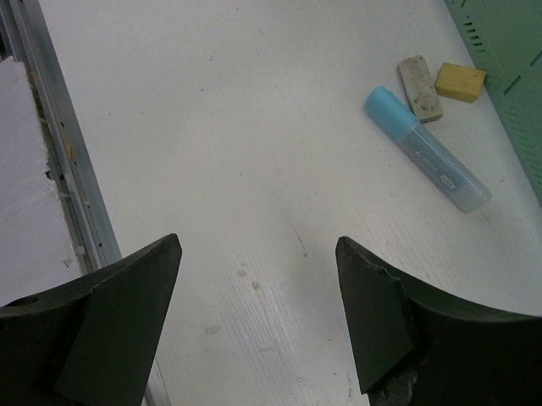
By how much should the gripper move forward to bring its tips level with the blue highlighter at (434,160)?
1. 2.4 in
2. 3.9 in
2

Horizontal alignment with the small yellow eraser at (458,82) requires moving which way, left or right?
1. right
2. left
1

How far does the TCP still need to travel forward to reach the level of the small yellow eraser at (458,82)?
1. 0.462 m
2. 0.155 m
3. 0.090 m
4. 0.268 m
2

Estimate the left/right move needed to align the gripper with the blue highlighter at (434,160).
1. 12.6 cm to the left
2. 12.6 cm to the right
2

